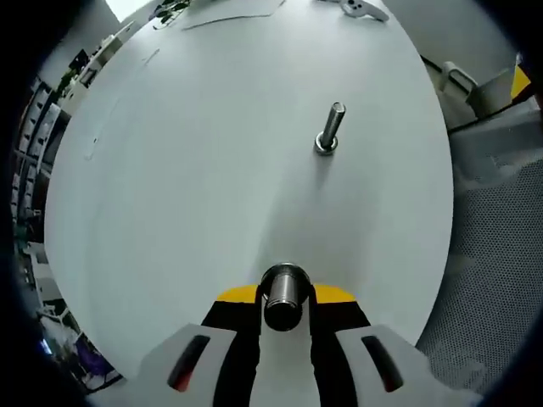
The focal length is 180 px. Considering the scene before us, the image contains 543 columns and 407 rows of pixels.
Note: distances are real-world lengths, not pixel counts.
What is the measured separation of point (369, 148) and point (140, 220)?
0.835 ft

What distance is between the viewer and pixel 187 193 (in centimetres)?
15.6

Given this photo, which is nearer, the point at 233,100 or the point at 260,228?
the point at 260,228

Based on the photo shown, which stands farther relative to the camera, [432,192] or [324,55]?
[324,55]

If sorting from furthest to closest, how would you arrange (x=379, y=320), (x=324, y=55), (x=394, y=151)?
1. (x=324, y=55)
2. (x=394, y=151)
3. (x=379, y=320)

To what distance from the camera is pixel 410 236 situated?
0.461 ft

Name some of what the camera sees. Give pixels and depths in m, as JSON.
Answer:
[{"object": "washer", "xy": [319, 146], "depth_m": 0.140}, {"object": "threaded stud", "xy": [329, 129], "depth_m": 0.114}]

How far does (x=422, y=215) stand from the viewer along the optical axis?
0.467 ft

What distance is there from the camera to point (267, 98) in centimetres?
16.7

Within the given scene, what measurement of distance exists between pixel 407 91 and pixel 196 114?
27.9 centimetres

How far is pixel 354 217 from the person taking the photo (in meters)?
0.146

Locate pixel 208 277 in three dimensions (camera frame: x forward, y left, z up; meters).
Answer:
(0.145, 0.067, -0.065)

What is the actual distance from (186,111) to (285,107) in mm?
119

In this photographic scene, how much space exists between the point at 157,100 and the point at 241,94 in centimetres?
14.0

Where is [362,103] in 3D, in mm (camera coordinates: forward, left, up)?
(162, -90, 116)

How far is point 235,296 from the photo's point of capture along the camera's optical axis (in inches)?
3.34

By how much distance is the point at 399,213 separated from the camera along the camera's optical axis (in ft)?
0.473

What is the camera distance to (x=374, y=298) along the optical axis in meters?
0.135
